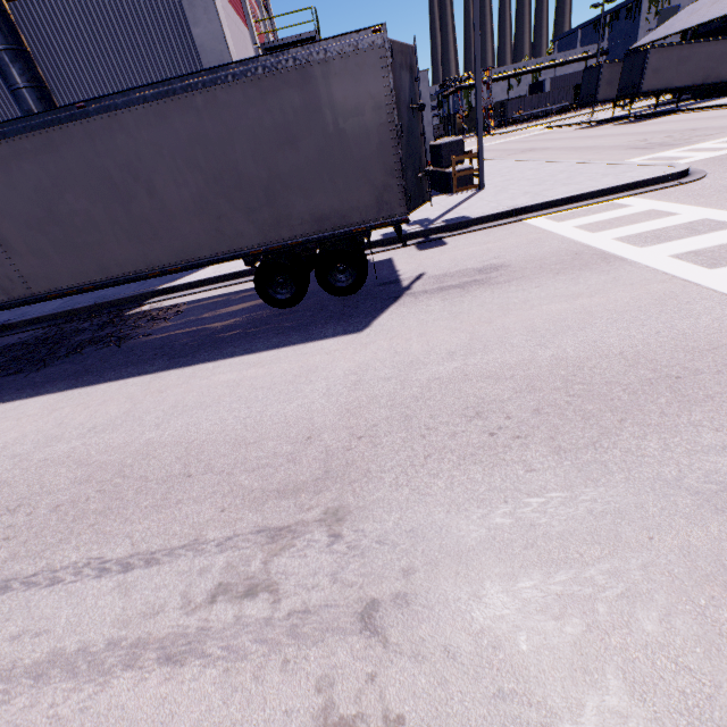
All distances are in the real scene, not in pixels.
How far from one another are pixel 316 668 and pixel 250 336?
5410 mm

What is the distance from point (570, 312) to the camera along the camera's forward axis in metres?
5.07

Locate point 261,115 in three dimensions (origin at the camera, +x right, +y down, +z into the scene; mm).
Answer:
(-1656, -4044, 5922)

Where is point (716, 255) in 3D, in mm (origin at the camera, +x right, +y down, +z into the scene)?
(5534, -1702, 5703)

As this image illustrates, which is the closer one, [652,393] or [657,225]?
[652,393]

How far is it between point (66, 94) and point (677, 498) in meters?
17.8

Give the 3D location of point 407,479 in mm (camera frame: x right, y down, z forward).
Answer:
(382, 1017, 3176)

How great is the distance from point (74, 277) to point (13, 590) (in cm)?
612

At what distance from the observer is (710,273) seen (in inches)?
206

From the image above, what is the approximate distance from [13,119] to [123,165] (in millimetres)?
1678

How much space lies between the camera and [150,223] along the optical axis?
670 centimetres

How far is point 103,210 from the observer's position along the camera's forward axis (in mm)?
6562

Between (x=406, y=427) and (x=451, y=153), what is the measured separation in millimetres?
14783

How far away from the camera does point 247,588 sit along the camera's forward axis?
263cm

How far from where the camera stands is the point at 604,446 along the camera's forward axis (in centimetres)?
305

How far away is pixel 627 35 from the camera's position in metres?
70.4

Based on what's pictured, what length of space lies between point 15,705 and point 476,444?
3.69m

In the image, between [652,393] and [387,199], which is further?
[387,199]

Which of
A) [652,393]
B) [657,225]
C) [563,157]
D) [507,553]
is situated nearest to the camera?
[507,553]

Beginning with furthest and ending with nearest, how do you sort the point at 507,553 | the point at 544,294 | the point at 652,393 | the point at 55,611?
the point at 544,294 > the point at 652,393 > the point at 55,611 > the point at 507,553

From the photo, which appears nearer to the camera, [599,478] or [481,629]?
[481,629]

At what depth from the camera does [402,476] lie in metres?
3.22

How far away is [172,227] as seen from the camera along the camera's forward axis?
6746mm
